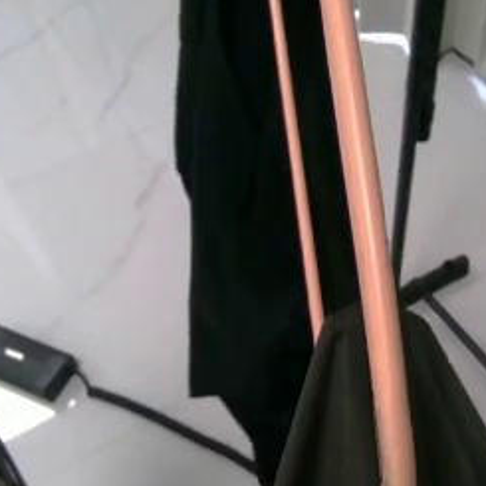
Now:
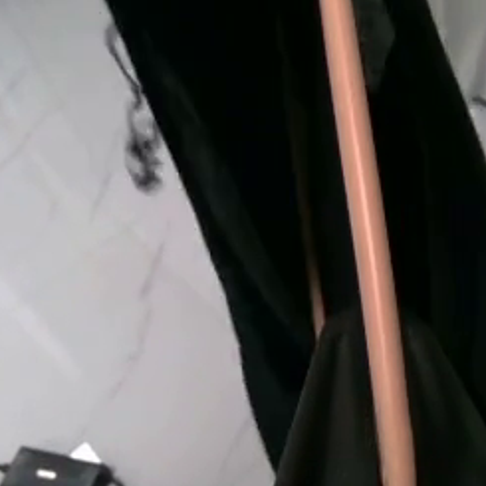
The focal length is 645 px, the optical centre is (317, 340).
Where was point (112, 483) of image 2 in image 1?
[76, 374]
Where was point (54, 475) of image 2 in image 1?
[21, 356]
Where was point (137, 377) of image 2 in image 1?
[119, 281]
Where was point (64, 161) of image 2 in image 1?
[83, 56]
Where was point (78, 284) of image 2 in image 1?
[76, 180]
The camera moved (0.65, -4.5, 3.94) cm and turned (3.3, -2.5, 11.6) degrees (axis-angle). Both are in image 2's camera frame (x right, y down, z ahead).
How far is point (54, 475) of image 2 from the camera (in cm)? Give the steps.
In image 1: (21, 356)
Lens distortion: small
With the camera's turn undone = (21, 356) rotated by (-3.3, 2.5, -11.6) degrees = (65, 448)
Shift in y = 448 − 475 = -27 px
Pixels from centre = 448 − 340 = 108 px
Depth = (focal length × move down − pixels from centre × move ahead) ÷ shift = (645 × (-4.5) − 108 × 3.94) ÷ (-27) = (-2902.5 − 425.52) ÷ (-27) = -3328.02 ÷ (-27) = 123.3 cm
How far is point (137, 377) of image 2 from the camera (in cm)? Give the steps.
In image 1: (119, 281)
Lens distortion: small
With the camera's turn undone = (119, 281) rotated by (-3.3, 2.5, -11.6) degrees = (146, 356)
Shift in y = 356 − 377 = -21 px
Pixels from centre = 356 − 340 = 16 px
Depth = (focal length × move down − pixels from centre × move ahead) ÷ shift = (645 × (-4.5) − 16 × 3.94) ÷ (-21) = (-2902.5 − 63.04) ÷ (-21) = -2965.54 ÷ (-21) = 141.2 cm
